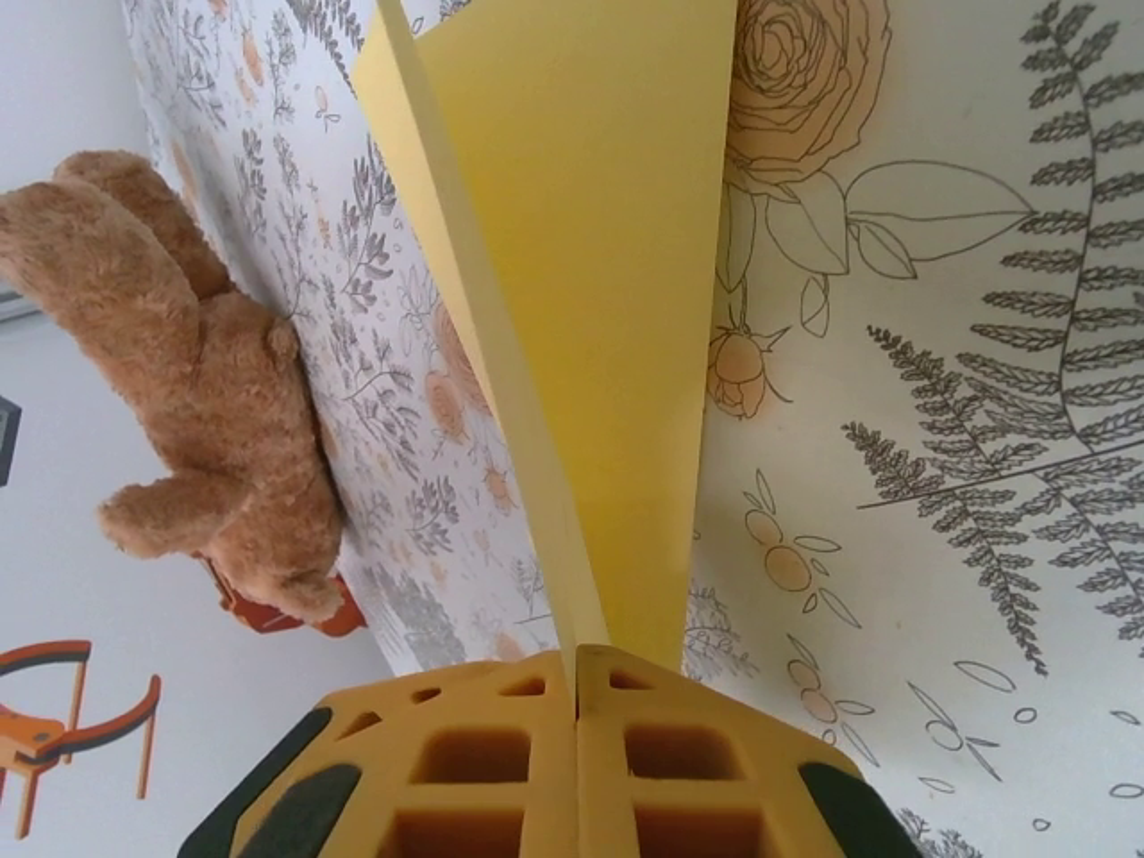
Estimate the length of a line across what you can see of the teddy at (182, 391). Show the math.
Actual size: about 29.7 cm
Edges: (86, 152), (268, 603)
Size in pixels = sqrt((268 - 86)^2 + (603 - 152)^2) = 486 px
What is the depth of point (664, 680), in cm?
8.1
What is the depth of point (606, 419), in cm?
12.6
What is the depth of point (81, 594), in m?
0.63
